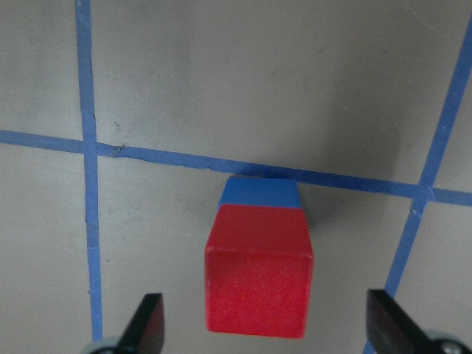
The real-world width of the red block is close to 4.9 cm.
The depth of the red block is 15.4 cm.
